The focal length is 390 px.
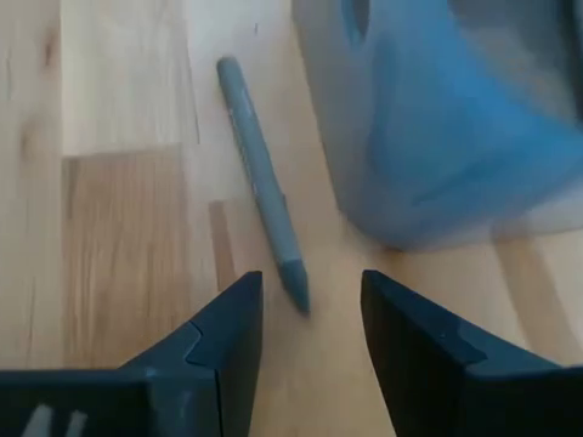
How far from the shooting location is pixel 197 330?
0.07 m

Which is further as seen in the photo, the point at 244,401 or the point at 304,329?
the point at 304,329

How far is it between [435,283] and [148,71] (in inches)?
4.82

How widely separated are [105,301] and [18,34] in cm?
10.2

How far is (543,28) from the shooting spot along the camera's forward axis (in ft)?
0.55

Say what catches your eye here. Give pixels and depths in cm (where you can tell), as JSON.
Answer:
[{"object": "bin", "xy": [467, 134]}, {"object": "grey stick", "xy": [270, 196], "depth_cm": 12.8}]

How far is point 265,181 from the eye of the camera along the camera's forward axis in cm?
13.0

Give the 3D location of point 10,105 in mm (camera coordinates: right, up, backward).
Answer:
(-94, 38, -127)

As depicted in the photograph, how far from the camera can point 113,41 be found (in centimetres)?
14.0

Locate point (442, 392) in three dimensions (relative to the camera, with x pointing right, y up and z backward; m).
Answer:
(0.024, -0.028, -0.064)

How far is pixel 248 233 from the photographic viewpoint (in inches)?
4.91

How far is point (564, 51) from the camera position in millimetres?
166

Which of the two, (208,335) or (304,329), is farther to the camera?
(304,329)

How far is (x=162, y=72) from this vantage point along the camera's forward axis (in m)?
0.14

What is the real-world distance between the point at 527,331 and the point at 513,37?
4.71 inches

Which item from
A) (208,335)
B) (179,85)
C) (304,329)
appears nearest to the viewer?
(208,335)

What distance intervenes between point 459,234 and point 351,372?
0.05 meters

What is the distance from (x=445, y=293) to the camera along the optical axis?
127 mm
